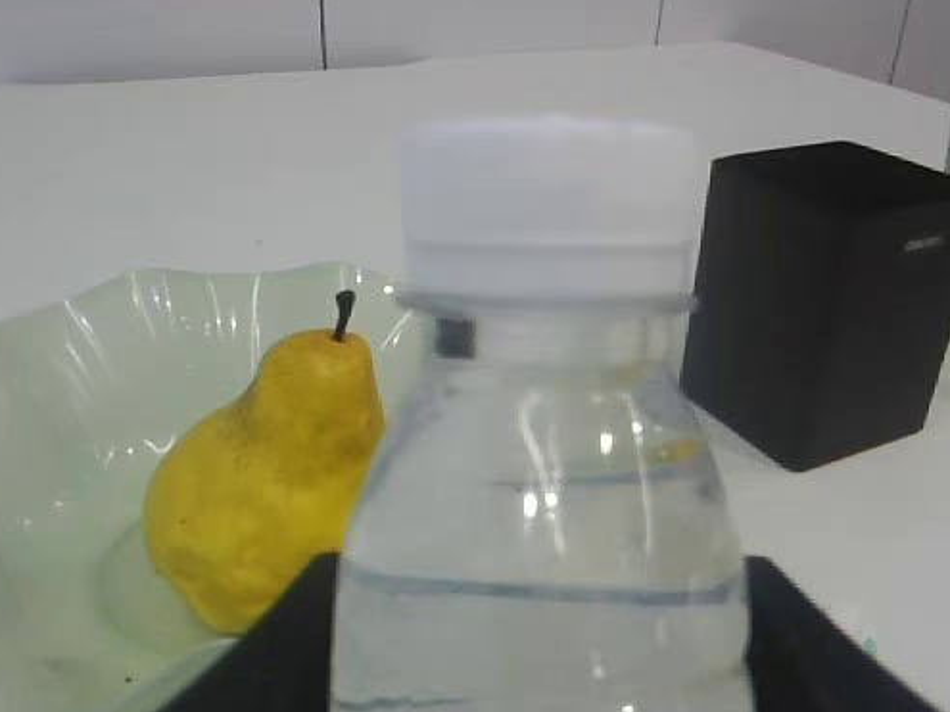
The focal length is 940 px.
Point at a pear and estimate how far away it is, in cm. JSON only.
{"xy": [252, 494], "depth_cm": 24.9}
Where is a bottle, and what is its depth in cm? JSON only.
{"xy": [544, 701], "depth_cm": 9.6}
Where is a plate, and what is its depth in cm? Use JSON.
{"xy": [48, 634], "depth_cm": 26.2}
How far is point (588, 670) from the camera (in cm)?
9.7
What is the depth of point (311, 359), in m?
0.247
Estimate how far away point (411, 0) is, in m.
0.944
